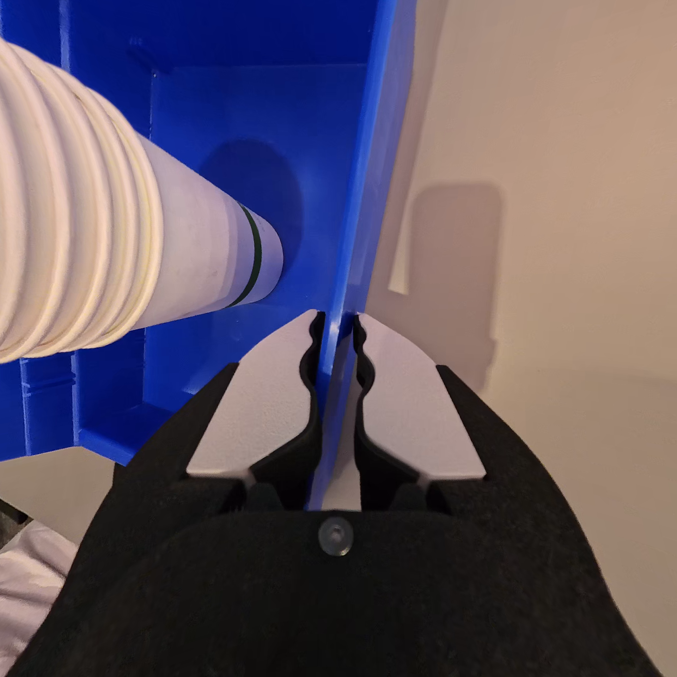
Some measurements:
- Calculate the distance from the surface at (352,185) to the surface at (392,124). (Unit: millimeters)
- About 56 mm
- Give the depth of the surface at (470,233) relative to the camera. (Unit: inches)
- About 6.3 in
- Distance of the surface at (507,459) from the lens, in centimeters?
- About 6.6 cm
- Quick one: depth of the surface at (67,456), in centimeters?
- About 31.1 cm
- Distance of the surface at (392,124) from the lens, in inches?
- About 4.9 in
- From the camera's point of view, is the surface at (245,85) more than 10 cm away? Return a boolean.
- True
